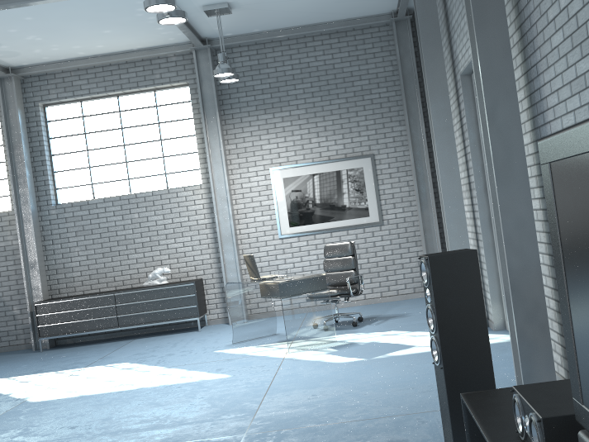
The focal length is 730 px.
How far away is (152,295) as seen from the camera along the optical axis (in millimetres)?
10095

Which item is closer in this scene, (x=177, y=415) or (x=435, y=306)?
(x=435, y=306)

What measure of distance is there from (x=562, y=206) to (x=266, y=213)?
346 inches

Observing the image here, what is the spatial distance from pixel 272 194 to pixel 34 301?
368cm

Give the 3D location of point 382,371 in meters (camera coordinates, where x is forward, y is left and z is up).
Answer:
(5.91, -0.72, -1.22)

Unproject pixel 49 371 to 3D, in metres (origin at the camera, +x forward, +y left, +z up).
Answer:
(8.41, 2.76, -1.69)

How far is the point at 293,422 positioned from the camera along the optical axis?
4.78m

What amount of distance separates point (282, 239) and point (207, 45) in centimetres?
289

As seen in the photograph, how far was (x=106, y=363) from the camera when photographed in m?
8.36

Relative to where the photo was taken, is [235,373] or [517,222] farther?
[235,373]

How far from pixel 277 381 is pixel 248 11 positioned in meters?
5.06

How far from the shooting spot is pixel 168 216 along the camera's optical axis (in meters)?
10.6

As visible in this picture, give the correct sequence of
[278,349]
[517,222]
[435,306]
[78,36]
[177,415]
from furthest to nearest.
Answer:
[78,36]
[278,349]
[177,415]
[517,222]
[435,306]

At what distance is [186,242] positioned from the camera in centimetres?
1059

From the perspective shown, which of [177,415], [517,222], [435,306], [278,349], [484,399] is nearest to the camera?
[484,399]

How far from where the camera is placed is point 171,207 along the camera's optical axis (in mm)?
10595

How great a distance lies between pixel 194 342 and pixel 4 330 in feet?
11.3

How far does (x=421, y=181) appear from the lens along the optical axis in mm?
10074

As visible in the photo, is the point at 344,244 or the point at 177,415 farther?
the point at 344,244

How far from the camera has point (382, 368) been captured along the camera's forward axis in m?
6.03

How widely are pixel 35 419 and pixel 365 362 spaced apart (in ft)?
9.00

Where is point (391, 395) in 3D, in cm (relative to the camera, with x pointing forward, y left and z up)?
(511, -68, -122)

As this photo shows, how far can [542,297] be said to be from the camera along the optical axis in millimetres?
4383
